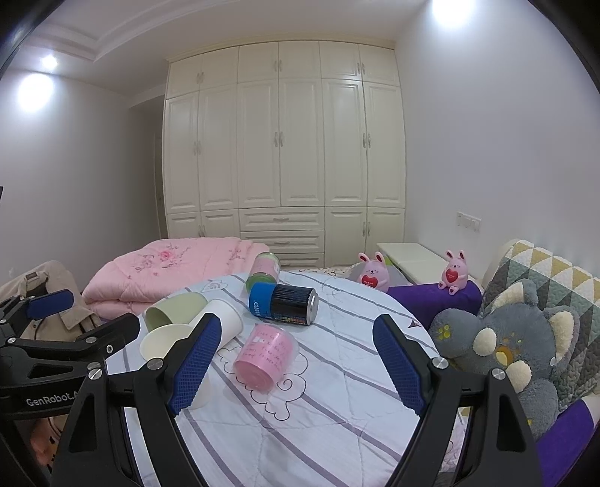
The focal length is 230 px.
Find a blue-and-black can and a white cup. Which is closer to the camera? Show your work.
Blue-and-black can: pixel (284, 303), depth ≈ 37.3 cm
White cup: pixel (157, 344), depth ≈ 21.6 cm
Comparison: 21.6 < 37.3
Closer: white cup
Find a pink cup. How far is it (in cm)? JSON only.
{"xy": [269, 350], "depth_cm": 25.0}
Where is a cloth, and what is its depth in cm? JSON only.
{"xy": [423, 300], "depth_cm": 72.2}
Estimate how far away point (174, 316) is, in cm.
29.7
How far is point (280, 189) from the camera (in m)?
1.997
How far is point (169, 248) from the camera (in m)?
1.366
